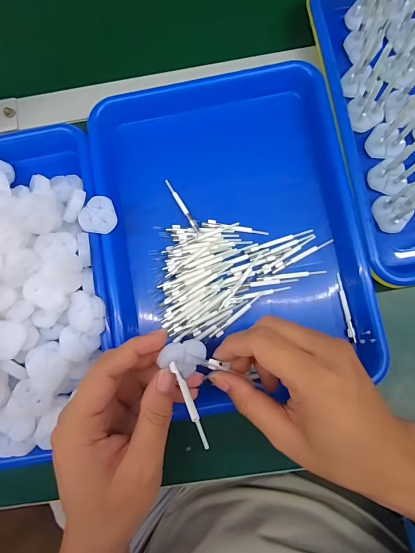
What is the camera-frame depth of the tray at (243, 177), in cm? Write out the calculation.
Edges: (92, 111), (383, 376)
Actual size parallel to the image plane ≈ 40.7 cm
Size in pixels = sqrt((383 - 92)^2 + (376 - 111)^2) = 394 px
Focal length ≈ 320 px
Depth = focal length * actual size / size in pixels = 320 * 40.7 / 394 = 33.1 cm
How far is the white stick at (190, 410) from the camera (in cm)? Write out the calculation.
Edges: (172, 362), (209, 448)
Actual size parallel to the image plane ≈ 6.3 cm
Size in pixels = sqrt((209 - 172)^2 + (448 - 362)^2) = 94 px
Depth = focal length * actual size / size in pixels = 320 * 6.3 / 94 = 21.4 cm
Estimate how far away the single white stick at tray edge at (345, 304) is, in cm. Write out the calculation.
Edges: (338, 272), (353, 343)
Actual size parallel to the image plane ≈ 7.2 cm
Size in pixels = sqrt((353 - 338)^2 + (343 - 272)^2) = 73 px
Depth = focal length * actual size / size in pixels = 320 * 7.2 / 73 = 31.6 cm
